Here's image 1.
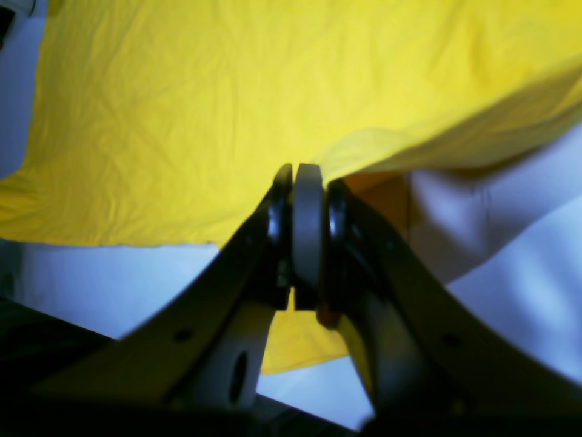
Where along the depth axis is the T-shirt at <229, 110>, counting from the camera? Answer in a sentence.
In camera coordinates, the T-shirt at <229, 110> has a depth of 28.8cm.
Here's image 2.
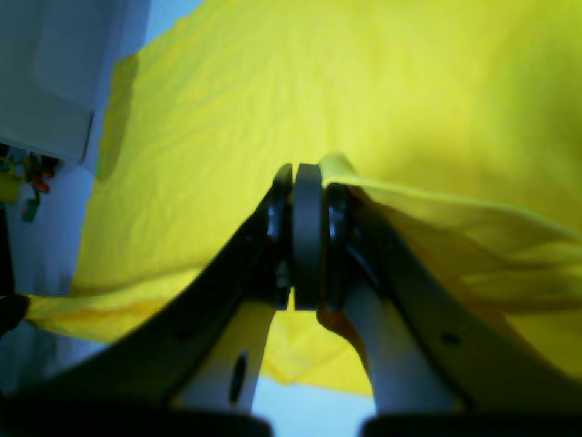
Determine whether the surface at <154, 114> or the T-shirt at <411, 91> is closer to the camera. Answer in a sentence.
The surface at <154, 114> and the T-shirt at <411, 91> differ in depth, and the closer of them is the T-shirt at <411, 91>.
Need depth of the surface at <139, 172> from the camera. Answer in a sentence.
From where the picture was taken, the surface at <139, 172> is about 49.7cm away.
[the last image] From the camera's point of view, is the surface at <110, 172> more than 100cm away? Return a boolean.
False
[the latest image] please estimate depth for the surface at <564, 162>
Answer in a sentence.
Relative to the camera, the surface at <564, 162> sits at a depth of 16.6cm.
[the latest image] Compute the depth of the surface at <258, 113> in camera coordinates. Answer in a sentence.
Along the camera's viewing axis, the surface at <258, 113> is 34.7cm out.
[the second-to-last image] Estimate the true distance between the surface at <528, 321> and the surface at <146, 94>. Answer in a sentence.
The actual distance between the surface at <528, 321> and the surface at <146, 94> is close to 38.9cm.
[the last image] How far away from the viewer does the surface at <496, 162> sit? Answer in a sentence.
The camera sees the surface at <496, 162> at a depth of 18.9cm.
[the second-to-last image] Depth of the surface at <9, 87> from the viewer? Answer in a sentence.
The distance from the camera to the surface at <9, 87> comes out to 64.3cm.
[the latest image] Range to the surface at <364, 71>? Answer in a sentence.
Looking through the camera, the surface at <364, 71> is about 26.8cm away.
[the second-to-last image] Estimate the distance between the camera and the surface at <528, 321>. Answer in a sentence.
From where the picture was taken, the surface at <528, 321> is about 15.3cm away.
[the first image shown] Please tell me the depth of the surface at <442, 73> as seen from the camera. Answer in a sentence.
From where the picture was taken, the surface at <442, 73> is about 18.8cm away.
